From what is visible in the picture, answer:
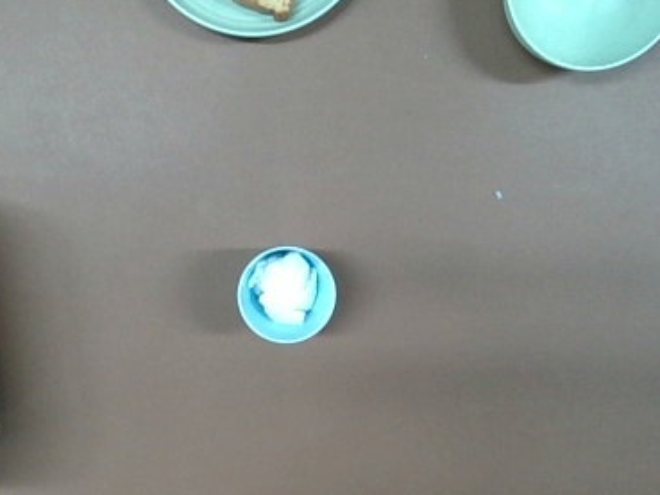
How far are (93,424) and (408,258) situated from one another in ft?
1.092

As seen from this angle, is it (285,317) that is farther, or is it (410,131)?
(410,131)

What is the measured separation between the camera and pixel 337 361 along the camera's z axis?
0.642 meters

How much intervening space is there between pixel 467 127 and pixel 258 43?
19.3 centimetres

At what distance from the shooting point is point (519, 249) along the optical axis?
0.645 meters

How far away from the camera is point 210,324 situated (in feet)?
2.060

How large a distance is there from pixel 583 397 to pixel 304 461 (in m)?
0.266

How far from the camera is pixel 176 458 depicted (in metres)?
0.637

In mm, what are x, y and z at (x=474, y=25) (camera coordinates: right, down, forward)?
(118, -183, 621)

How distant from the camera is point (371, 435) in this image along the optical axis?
652 mm

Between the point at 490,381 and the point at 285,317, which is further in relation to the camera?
the point at 490,381

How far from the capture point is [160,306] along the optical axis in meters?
0.622

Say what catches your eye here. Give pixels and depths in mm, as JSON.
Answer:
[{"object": "greyer blue cup", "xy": [287, 295], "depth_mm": 588}]

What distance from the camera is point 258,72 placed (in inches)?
23.95

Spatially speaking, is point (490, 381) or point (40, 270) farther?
point (490, 381)

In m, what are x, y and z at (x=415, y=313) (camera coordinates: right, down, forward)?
(0.076, 0.061, 0.643)

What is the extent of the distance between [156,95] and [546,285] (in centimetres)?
38.4

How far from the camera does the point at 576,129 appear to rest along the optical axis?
63.8cm
